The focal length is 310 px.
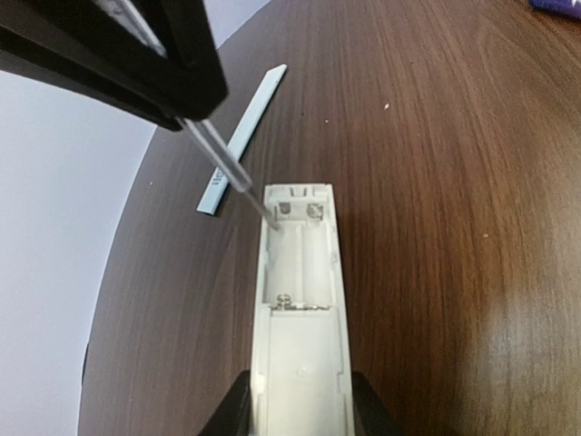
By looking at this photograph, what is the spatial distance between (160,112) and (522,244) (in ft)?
0.407

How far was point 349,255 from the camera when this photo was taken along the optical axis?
13.0cm

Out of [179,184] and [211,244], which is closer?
[211,244]

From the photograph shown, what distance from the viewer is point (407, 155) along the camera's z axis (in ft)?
0.418

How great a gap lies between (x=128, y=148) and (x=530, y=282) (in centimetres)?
71.5

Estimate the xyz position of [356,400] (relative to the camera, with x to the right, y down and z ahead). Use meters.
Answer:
(0.016, 0.048, 0.074)

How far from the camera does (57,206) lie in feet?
1.515

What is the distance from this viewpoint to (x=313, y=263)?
0.108 m

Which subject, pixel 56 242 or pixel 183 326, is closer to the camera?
pixel 183 326

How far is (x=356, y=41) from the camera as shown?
0.639 ft

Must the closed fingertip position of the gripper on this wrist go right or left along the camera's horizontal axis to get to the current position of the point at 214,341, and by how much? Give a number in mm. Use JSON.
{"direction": "left", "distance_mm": 51}

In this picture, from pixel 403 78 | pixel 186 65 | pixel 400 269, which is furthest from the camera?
pixel 403 78

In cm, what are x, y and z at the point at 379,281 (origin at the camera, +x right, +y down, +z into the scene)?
(3.2, 2.1, 11.4)

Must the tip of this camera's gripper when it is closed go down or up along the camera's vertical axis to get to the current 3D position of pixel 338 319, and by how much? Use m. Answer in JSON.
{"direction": "up", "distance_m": 0.025}

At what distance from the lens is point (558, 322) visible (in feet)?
0.210

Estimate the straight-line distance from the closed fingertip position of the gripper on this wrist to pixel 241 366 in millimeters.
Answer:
66

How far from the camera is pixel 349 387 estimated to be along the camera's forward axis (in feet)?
0.250

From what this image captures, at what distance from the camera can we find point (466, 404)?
2.90 inches

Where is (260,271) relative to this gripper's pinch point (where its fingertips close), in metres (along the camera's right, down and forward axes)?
(-0.014, -0.038, 0.012)

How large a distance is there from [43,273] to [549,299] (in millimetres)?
640

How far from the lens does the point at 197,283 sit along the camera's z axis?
8.33 inches

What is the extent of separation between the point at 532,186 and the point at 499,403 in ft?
0.235

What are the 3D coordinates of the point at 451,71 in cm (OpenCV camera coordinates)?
(7.6, -7.7, 12.5)

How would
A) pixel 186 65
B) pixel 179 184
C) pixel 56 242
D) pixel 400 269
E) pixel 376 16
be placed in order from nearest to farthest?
pixel 186 65
pixel 400 269
pixel 376 16
pixel 179 184
pixel 56 242

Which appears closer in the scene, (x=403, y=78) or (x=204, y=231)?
(x=403, y=78)

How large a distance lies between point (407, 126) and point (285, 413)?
5.04 inches

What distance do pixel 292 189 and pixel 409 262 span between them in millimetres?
57
